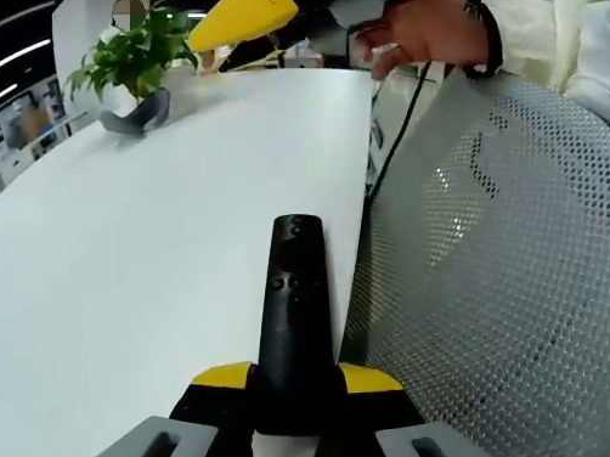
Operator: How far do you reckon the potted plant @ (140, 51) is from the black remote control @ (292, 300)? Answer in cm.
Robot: Close to 60.5 centimeters.
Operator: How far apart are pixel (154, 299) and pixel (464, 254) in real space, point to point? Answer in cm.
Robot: I get 19.3 centimeters.
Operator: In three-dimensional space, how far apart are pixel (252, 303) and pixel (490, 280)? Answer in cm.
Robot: I get 13.4 centimeters.
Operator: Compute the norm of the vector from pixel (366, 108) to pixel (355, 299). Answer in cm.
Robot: Around 46.2 centimeters, point to point.
